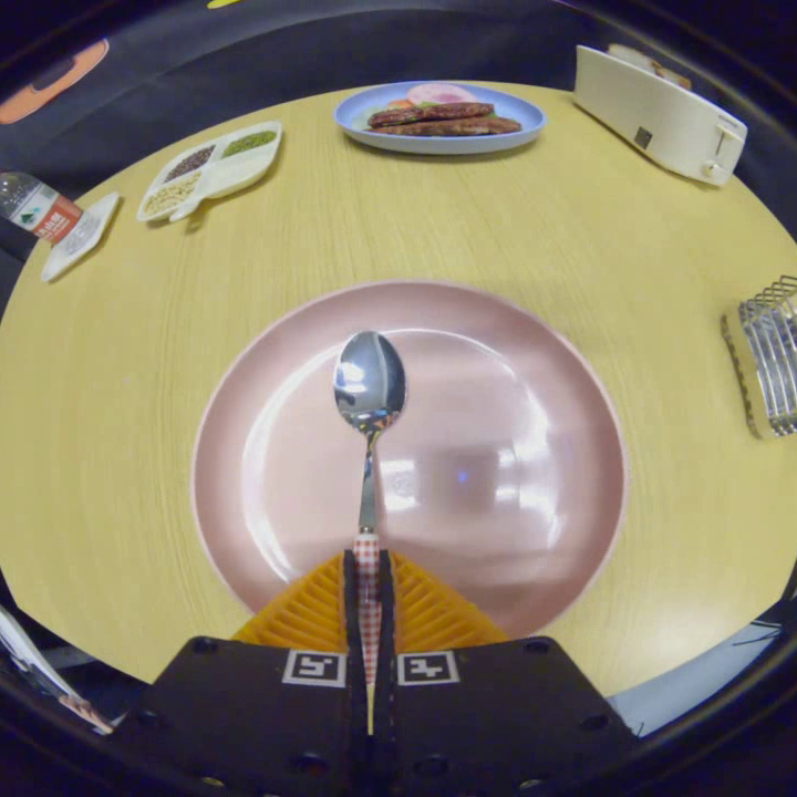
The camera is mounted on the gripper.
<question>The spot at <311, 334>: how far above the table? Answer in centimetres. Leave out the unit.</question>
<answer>1.9</answer>
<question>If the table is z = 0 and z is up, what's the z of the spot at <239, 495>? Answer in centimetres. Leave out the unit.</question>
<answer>1.5</answer>
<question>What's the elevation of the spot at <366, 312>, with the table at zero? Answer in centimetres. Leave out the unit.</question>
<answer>1.7</answer>
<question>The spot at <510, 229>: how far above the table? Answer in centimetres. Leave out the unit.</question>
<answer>0.0</answer>
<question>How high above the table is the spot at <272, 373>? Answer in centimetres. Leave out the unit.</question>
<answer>1.8</answer>
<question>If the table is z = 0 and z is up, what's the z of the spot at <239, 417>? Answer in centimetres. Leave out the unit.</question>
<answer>2.1</answer>
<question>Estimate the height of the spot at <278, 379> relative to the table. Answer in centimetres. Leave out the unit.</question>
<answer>1.5</answer>
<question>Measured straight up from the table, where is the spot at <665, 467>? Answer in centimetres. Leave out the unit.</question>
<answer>0.0</answer>
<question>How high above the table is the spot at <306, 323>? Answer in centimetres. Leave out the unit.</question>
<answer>2.4</answer>
